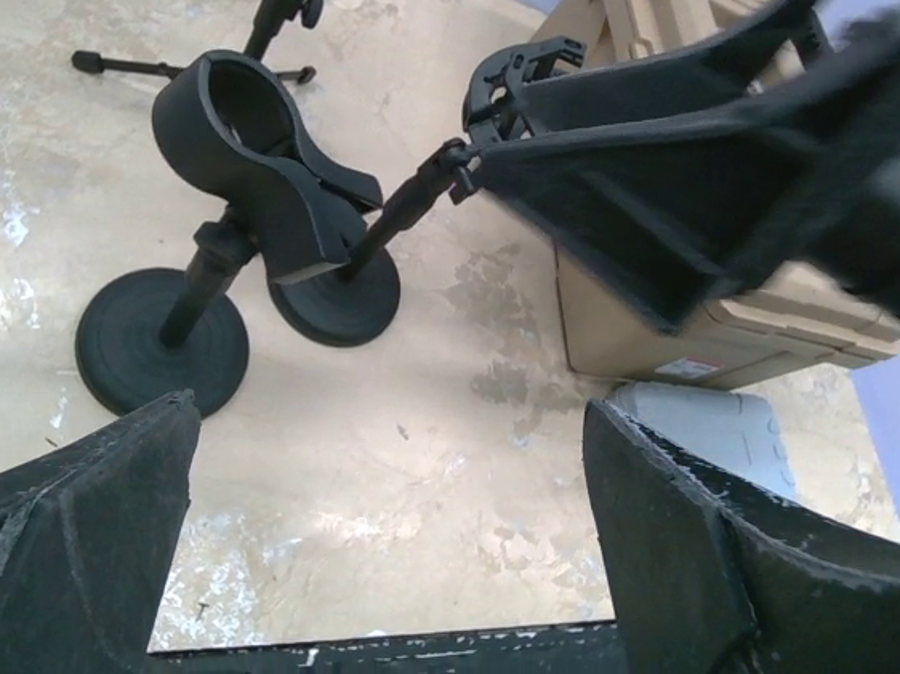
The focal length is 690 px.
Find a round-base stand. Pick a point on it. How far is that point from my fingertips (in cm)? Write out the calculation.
Where the fingertips would meet: at (391, 409), depth: about 14.8 cm
Round-base stand: at (132, 369), depth: about 43.0 cm
Ahead = object depth - fingertip depth = 43.0 - 14.8 = 28.2 cm
Right of the fingertips: about -17.8 cm
Down from the fingertips: about 2.2 cm
Distance = sqrt(ahead^2 + right^2 + down^2) = sqrt(28.2^2 + (-17.8)^2 + 2.2^2) = 33.4 cm
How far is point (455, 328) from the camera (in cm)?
59.2
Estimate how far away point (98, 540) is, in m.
0.099
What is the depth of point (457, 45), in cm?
75.6
